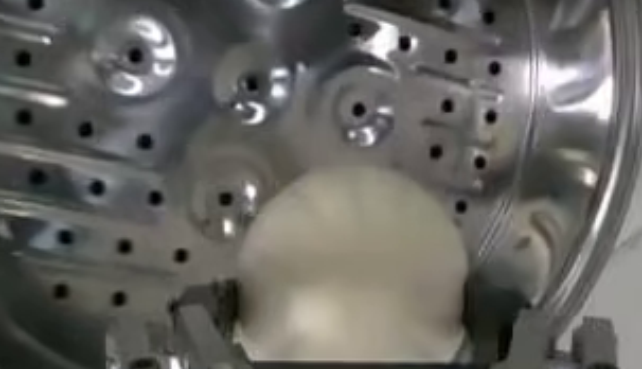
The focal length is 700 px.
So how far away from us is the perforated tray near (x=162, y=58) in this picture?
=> 29.0 centimeters
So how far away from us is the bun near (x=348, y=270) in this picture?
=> 23.0 centimeters
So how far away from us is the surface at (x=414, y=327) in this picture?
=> 23.0 centimeters
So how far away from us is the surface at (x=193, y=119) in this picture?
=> 29.8 centimeters
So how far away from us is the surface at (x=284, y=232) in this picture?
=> 23.4 centimeters
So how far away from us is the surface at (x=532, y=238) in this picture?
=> 30.5 centimeters
